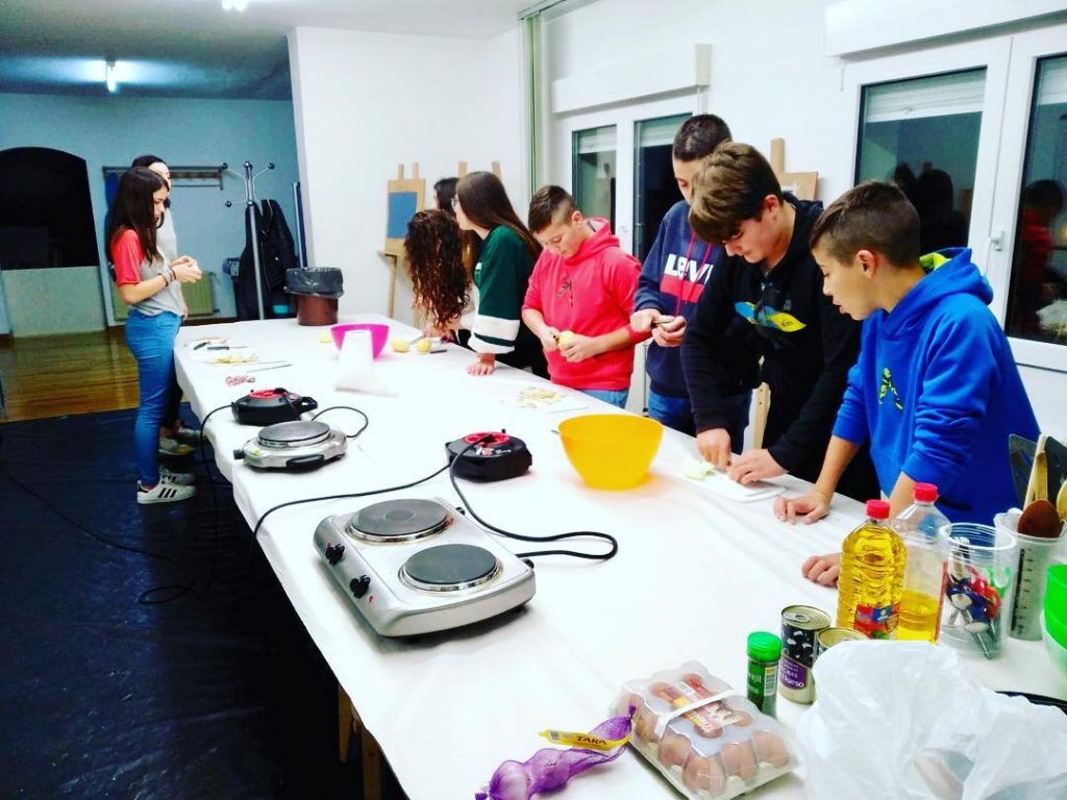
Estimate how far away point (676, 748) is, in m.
0.72
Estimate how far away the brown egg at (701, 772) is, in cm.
69.1
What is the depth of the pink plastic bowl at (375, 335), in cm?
290.2
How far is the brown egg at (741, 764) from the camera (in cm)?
70.2
